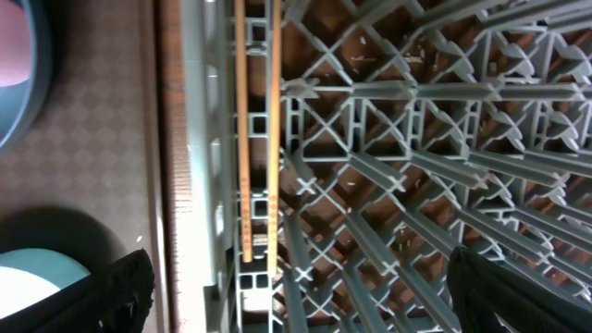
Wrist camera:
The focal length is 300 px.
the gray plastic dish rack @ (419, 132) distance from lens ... 24.5 centimetres
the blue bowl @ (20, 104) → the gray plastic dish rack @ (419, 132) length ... 29.6 centimetres
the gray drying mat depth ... 23.1 centimetres
